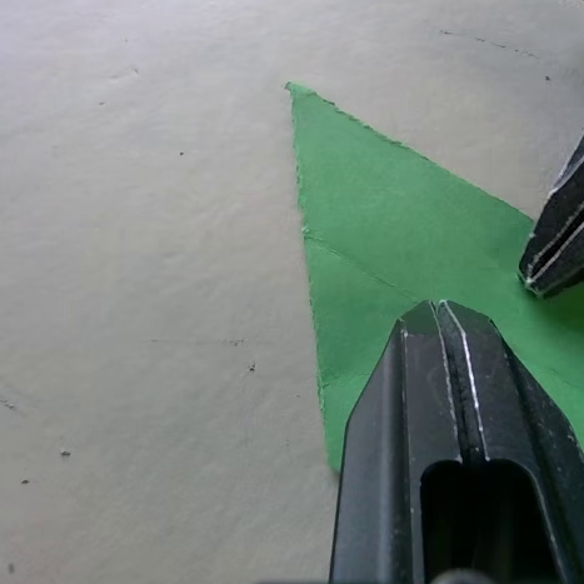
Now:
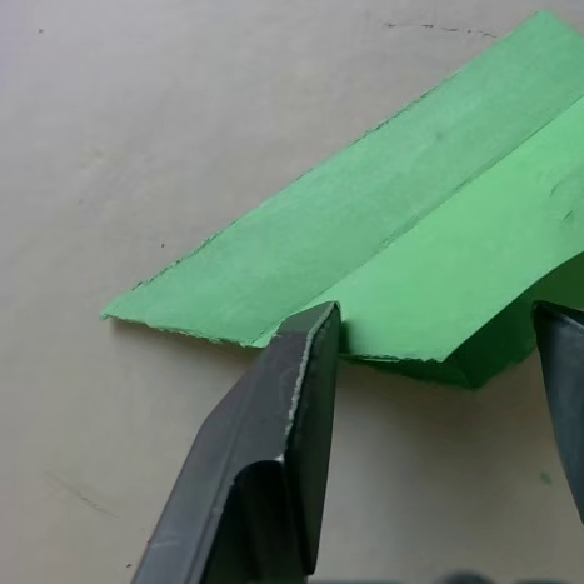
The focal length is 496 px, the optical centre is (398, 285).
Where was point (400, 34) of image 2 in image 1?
[447, 37]
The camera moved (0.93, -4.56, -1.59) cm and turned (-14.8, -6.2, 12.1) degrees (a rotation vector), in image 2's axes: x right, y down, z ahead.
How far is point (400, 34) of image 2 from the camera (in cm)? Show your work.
Match in image 1: (447, 37)
Lens distortion: small
With the camera's turn undone = (447, 37) rotated by (14.8, 6.2, -12.1) degrees = (437, -168)
Parallax in y = -168 − 34 = -202 px
Pixels from centre = -168 − 285 = -453 px
Depth = (focal length × move down − pixels from centre × move ahead) / parallax = (496 × (-4.56) − (-453) × (-1.59)) / (-202) = (-2261.76 − 720.27) / (-202) = -2982.03 / (-202) = 14.8 cm
